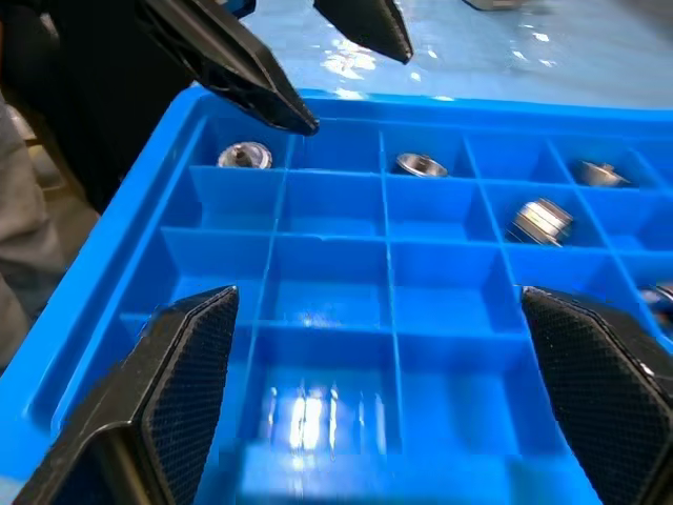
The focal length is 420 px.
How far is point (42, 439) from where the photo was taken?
11.7 centimetres

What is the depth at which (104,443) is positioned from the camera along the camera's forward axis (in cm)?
5.7

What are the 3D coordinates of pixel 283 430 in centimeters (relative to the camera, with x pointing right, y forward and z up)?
(-2.0, 16.5, -7.0)

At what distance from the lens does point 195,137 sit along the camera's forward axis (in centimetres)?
23.3

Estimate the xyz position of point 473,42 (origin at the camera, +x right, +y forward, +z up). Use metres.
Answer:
(0.162, 0.471, 0.248)

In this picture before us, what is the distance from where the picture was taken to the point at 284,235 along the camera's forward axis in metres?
0.192

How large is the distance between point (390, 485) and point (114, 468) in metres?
0.076

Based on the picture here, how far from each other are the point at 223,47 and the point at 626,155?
25.4 cm

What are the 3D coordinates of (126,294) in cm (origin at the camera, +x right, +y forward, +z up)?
(-7.9, 15.8, -1.4)

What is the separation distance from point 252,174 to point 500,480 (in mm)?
175

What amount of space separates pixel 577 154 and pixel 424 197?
110mm

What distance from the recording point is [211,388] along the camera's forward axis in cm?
8.4

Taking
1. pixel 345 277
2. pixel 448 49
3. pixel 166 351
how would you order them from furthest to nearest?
1. pixel 448 49
2. pixel 345 277
3. pixel 166 351

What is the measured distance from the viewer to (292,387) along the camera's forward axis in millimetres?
175

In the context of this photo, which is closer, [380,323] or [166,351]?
[166,351]

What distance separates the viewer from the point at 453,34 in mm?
487

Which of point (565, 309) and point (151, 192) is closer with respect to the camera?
point (565, 309)

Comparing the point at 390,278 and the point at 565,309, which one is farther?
the point at 390,278

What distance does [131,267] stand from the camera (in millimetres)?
165

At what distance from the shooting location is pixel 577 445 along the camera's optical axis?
3.17 inches

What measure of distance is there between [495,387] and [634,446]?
119mm

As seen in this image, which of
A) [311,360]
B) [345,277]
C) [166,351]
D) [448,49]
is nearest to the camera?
[166,351]
